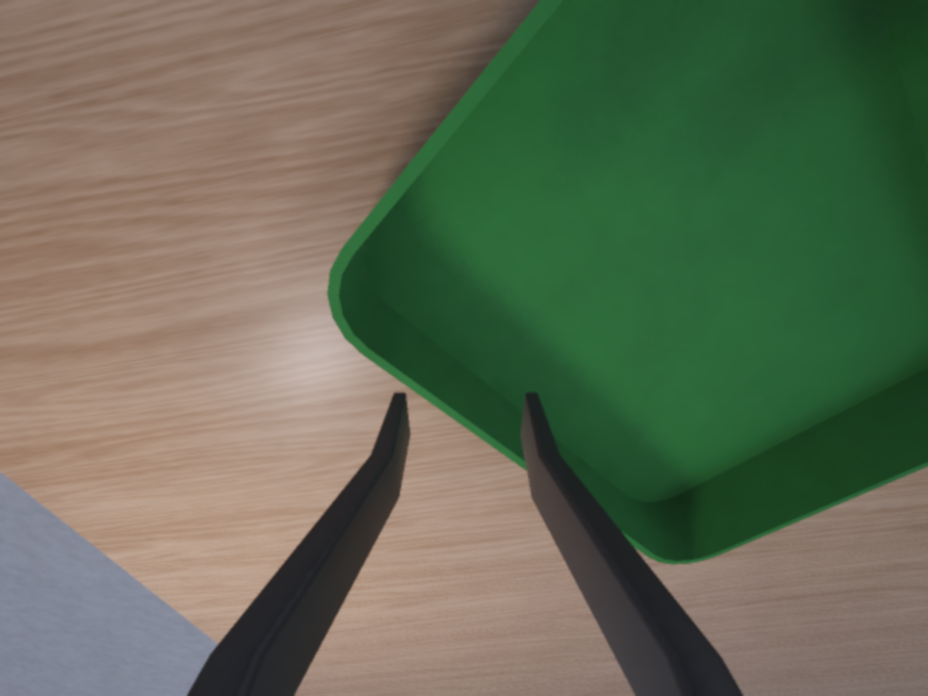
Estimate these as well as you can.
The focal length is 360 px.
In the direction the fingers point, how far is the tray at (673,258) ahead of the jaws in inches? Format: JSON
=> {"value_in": 3.7}
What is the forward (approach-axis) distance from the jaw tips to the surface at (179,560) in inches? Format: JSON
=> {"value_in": 3.3}
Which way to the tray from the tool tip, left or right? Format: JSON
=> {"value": "right"}
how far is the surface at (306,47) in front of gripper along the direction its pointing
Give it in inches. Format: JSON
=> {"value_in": 3.8}
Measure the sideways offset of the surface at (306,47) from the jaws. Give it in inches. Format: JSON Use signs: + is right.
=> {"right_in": -2.5}
